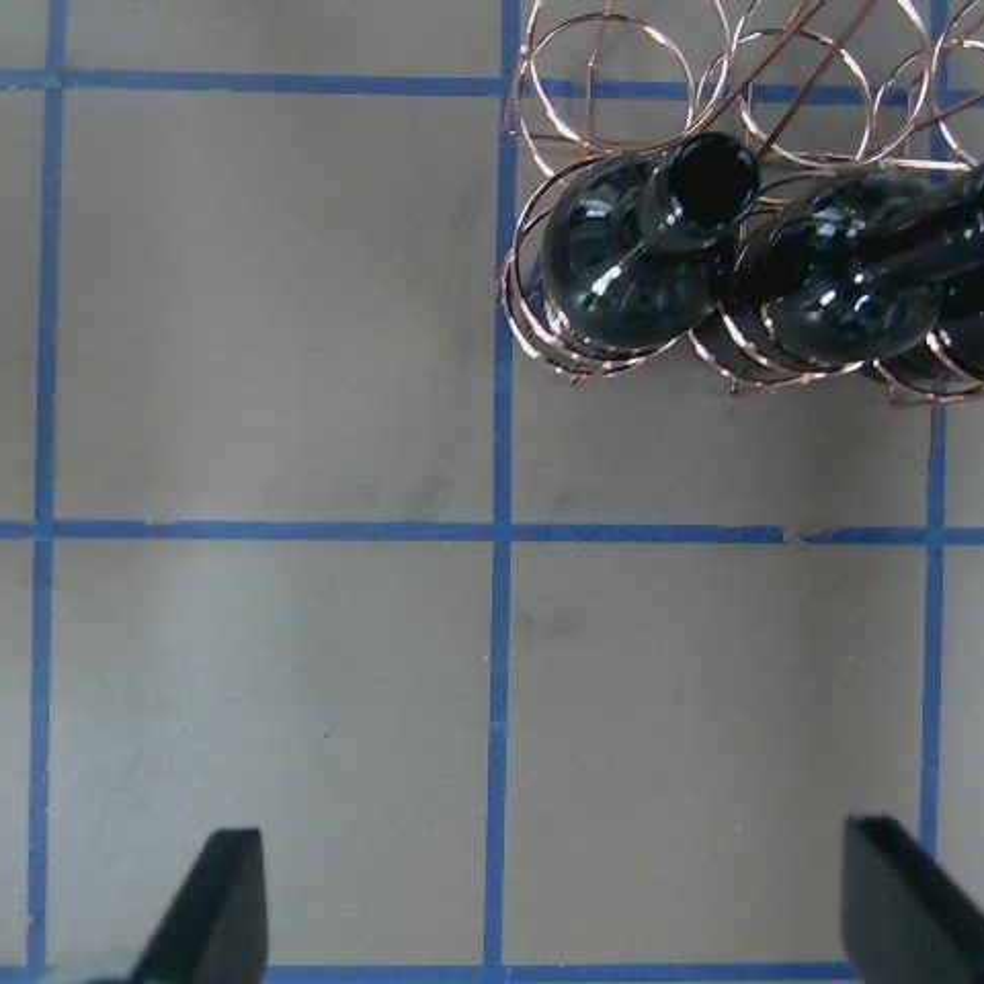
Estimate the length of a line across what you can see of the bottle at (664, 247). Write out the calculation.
Actual size: about 6.6 cm
Edge pixels: (557, 207), (726, 270)
Size in pixels = sqrt((726 - 557)^2 + (270 - 207)^2) = 180 px
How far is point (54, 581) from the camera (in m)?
0.505
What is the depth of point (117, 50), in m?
0.503
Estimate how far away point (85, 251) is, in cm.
50.3
